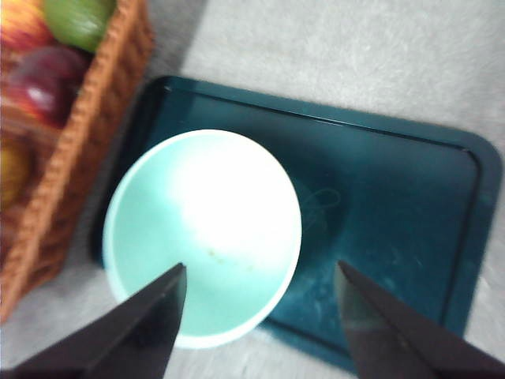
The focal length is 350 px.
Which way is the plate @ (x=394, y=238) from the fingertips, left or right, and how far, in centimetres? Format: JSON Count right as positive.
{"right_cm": 9}

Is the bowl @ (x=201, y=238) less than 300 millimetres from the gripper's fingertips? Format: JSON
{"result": true}

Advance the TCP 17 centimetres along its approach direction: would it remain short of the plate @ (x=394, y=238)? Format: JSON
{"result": false}

